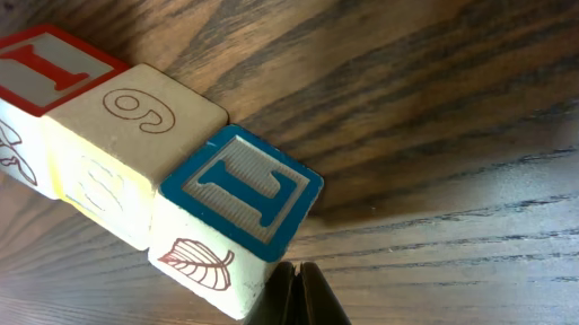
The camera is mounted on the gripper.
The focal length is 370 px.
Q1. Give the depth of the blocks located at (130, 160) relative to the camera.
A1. That's 78 millimeters.

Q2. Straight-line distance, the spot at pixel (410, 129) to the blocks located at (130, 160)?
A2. About 60 millimeters apart.

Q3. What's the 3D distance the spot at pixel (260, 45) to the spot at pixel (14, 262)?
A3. About 279 millimeters apart.

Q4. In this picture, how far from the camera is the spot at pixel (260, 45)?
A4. Maybe 81 millimeters.

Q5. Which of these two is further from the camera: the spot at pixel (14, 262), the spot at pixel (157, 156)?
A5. Probably the spot at pixel (14, 262).

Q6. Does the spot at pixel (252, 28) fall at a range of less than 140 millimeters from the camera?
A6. Yep.

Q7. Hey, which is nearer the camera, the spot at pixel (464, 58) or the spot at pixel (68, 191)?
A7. It looks like the spot at pixel (464, 58) is nearer.

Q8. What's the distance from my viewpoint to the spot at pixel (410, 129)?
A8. That's 78 millimeters.

